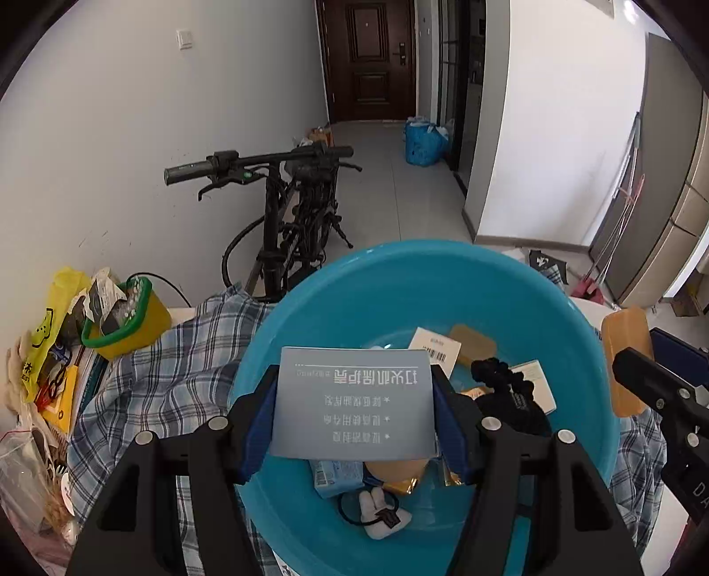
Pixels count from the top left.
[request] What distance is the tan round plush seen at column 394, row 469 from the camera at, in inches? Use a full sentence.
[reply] The tan round plush seen at column 394, row 469 appears at a camera distance of 7.0 inches.
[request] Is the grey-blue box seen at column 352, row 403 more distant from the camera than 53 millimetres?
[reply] yes
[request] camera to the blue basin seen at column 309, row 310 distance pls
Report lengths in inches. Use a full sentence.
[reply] From where the picture was taken, the blue basin seen at column 309, row 310 is about 10.1 inches away.
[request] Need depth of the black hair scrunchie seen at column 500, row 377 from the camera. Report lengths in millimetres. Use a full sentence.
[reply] The range from the camera to the black hair scrunchie seen at column 500, row 377 is 183 millimetres.
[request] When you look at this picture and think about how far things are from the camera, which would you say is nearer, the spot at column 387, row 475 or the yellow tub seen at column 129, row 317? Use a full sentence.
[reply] Between the spot at column 387, row 475 and the yellow tub seen at column 129, row 317, the one closer to the camera is the spot at column 387, row 475.
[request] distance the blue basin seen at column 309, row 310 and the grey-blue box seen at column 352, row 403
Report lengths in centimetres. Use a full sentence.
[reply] The grey-blue box seen at column 352, row 403 lies at a distance from the blue basin seen at column 309, row 310 of about 16.4 centimetres.
